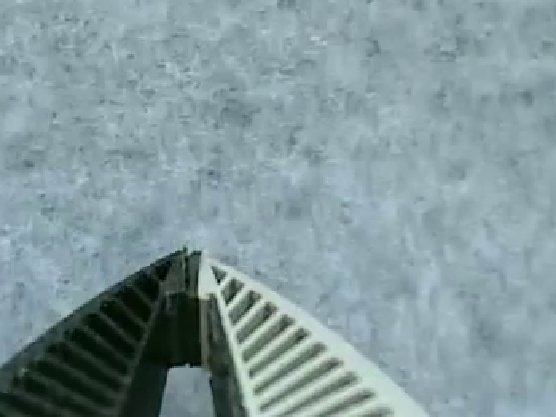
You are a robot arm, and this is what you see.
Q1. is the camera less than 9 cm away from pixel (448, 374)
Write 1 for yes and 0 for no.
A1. 0

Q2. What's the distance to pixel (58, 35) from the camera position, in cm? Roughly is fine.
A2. approx. 13 cm

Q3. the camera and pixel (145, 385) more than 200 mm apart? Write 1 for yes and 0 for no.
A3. 0

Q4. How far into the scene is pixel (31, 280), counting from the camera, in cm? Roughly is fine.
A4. approx. 13 cm

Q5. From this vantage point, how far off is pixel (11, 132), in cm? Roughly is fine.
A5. approx. 13 cm

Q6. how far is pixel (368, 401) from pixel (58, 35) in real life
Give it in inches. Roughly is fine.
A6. approx. 3 in

